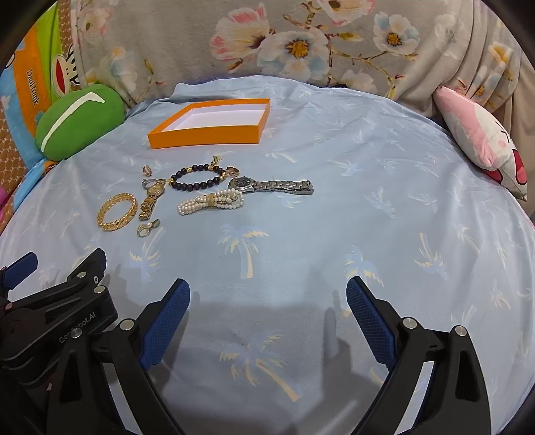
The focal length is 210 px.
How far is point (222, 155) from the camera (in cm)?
28.4
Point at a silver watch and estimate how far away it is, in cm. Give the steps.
Pixel: (246, 184)
Opposite edges: (228, 184), (312, 186)
Apparent size = sqrt((312 - 228)**2 + (186 - 184)**2) = 84 px
Real size ~ 9.1 cm
Depth = focal length * real size / apparent size = 210 * 9.1 / 84 = 22.8 cm
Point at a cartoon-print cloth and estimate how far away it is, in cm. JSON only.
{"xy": [268, 352], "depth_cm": 11.1}
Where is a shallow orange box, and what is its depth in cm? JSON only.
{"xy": [220, 121], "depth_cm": 39.6}
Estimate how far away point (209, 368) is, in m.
0.101
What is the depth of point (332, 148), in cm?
29.9
